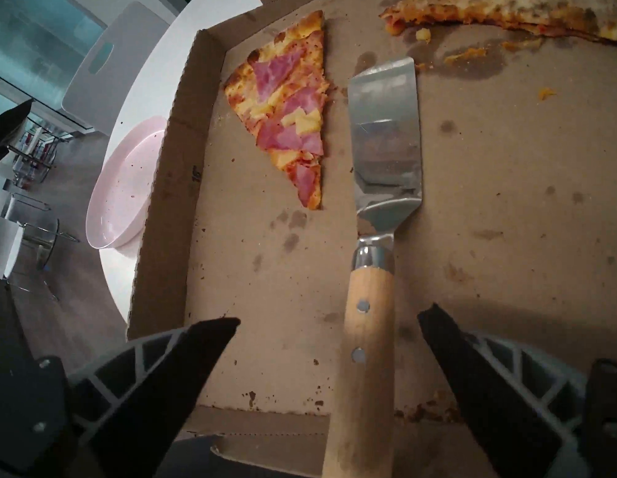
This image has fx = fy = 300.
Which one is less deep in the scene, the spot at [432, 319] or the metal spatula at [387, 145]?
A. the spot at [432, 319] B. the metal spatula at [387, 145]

A.

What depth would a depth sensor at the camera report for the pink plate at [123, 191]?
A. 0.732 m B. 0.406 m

B.

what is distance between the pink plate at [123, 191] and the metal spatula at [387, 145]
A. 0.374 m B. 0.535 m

A.

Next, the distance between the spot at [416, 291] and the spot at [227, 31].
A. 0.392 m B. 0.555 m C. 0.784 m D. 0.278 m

A.

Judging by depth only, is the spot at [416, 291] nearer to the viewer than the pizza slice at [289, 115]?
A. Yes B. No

A.

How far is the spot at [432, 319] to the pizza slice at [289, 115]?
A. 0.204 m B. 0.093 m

A.

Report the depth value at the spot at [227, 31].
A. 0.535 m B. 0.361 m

B.

